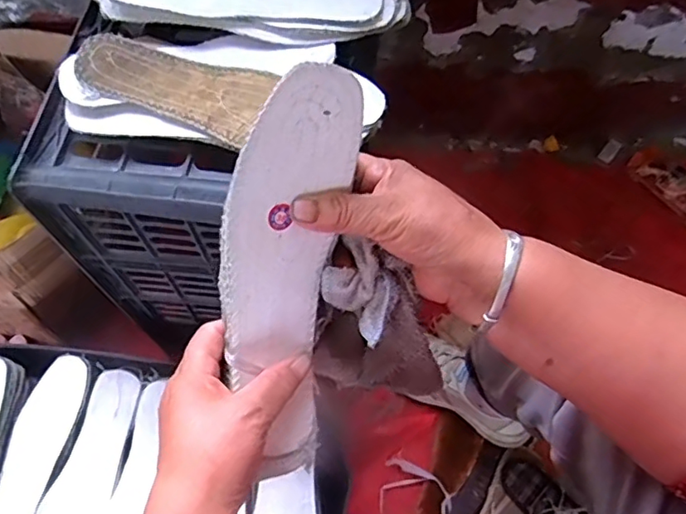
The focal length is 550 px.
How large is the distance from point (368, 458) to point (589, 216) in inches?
22.20

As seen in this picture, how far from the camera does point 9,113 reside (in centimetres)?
84.0

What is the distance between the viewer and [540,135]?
1035mm

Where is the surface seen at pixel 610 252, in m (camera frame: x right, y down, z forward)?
(0.447, -0.008, 0.941)

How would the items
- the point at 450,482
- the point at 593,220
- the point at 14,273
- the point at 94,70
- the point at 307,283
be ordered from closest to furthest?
1. the point at 307,283
2. the point at 94,70
3. the point at 14,273
4. the point at 450,482
5. the point at 593,220

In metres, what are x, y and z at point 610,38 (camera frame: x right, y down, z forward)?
(0.403, -0.329, 0.847)

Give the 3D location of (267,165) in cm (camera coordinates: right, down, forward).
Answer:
(-4.0, -4.9, 29.5)

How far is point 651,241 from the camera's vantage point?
3.086 feet

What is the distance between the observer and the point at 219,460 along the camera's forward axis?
0.902 ft

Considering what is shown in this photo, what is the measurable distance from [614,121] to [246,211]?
2.963 feet

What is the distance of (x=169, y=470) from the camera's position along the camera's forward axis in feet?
0.922

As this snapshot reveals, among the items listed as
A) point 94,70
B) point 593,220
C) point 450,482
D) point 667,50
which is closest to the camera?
point 94,70

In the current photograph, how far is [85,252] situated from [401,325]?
0.341 metres

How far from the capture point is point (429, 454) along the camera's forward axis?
778 mm

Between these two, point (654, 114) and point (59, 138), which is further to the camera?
point (654, 114)

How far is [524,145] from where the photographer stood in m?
1.040

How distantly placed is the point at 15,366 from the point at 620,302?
0.672 metres

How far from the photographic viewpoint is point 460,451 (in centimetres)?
78.9

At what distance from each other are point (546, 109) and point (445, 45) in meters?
0.248

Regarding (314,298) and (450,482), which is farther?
(450,482)

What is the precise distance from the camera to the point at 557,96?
0.955 m

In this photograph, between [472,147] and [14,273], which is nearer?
[14,273]

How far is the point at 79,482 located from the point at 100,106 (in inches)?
16.35
